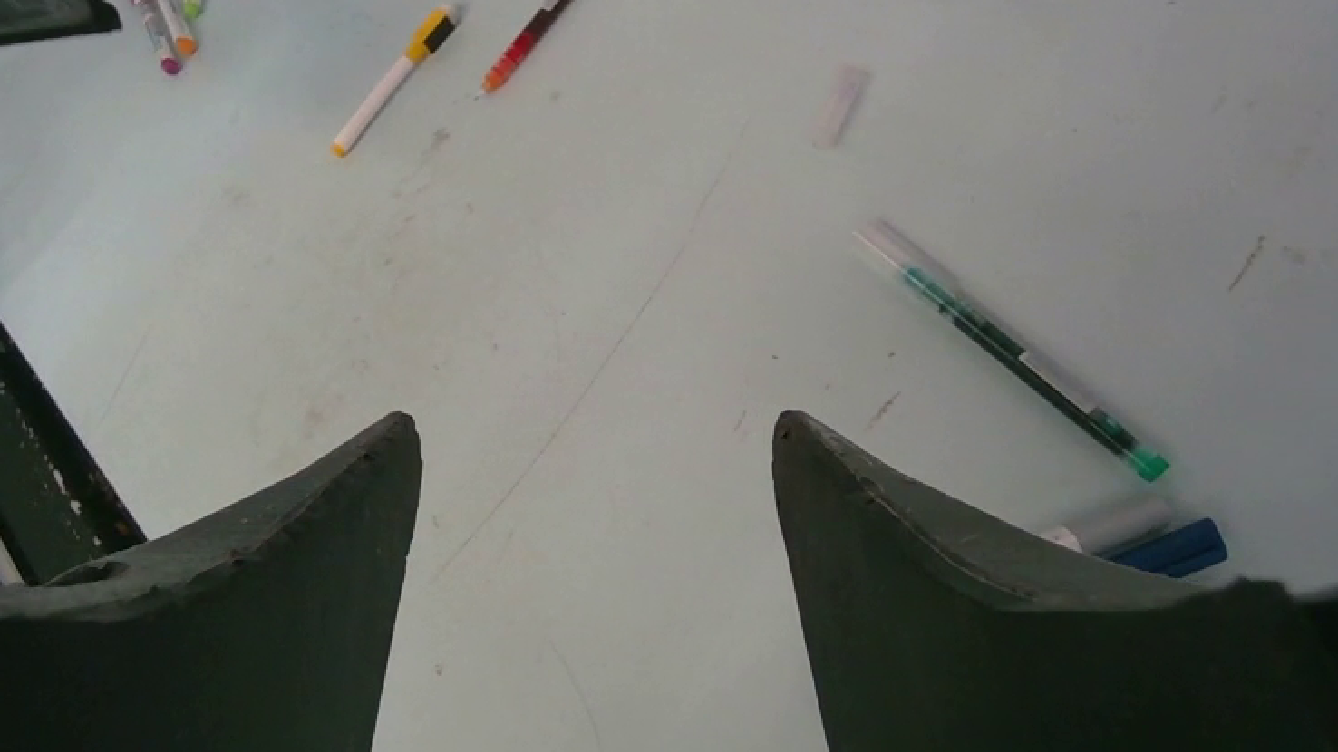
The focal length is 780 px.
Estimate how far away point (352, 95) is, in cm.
48.4
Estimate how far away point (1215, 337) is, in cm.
27.7
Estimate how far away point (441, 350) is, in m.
0.390
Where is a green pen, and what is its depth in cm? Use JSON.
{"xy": [920, 270], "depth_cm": 32.0}
